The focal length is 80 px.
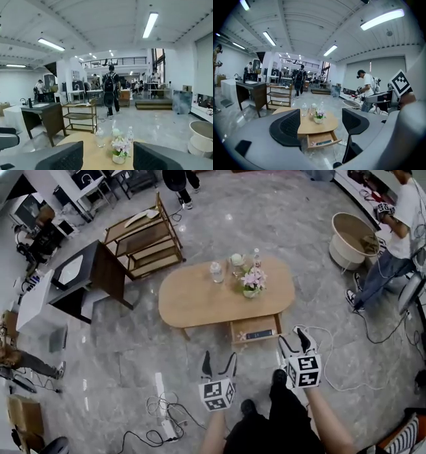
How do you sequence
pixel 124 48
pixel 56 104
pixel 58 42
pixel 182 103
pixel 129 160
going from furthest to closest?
pixel 124 48 → pixel 58 42 → pixel 182 103 → pixel 56 104 → pixel 129 160

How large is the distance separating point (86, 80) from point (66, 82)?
1272mm

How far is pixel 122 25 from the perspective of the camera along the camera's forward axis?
2.470 meters

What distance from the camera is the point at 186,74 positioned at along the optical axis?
100.43 inches

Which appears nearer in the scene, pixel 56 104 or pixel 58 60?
pixel 56 104

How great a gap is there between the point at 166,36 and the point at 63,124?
4.314m

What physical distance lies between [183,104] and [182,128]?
1.174 metres

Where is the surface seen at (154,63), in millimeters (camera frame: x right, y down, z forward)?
(3072, -1484, 5117)

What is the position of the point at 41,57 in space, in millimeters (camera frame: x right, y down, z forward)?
(-3383, -1571, 3948)

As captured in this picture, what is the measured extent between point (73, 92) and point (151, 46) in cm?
412.7

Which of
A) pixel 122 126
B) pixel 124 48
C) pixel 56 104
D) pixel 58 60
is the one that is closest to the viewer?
pixel 56 104

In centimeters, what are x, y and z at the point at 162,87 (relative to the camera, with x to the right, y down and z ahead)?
(286.0, 1.1, 396.6)

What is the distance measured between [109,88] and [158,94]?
10.489ft

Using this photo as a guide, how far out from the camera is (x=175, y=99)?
257.5 cm

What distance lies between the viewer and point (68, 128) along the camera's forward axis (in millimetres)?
1744

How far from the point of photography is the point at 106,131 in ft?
5.486

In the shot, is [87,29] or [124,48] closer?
[87,29]

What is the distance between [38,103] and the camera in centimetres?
157.2

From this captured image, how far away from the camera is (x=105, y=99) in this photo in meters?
2.466

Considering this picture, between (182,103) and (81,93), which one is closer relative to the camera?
(182,103)

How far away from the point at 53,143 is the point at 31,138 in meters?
0.741

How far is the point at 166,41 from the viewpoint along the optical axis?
3147 millimetres

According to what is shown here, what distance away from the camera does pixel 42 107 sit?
126.4 cm
